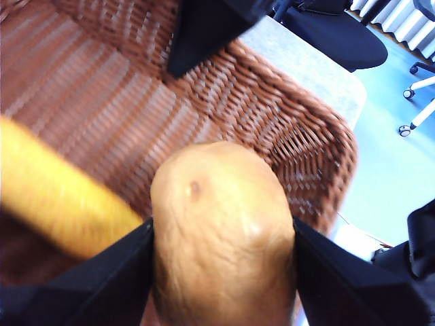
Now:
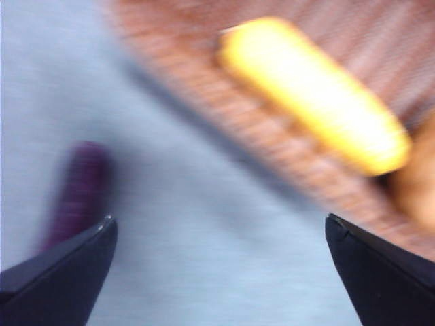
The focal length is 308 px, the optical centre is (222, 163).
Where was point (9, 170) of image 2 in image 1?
out of view
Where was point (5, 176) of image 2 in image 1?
out of view
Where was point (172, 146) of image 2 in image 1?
out of view
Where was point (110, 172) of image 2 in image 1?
out of view
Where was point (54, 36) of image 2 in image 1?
out of view
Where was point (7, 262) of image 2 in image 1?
out of view
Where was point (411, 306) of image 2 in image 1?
on the gripper
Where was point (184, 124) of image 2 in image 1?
out of view
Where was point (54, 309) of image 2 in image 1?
on the gripper
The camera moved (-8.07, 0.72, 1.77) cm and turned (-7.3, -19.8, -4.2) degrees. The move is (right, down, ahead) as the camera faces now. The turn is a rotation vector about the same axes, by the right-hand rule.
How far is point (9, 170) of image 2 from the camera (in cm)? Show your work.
In image 1: out of view, so can't triangulate
Depth ≈ 31.9 cm
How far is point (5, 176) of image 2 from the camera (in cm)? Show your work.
In image 1: out of view, so can't triangulate
Depth ≈ 31.6 cm
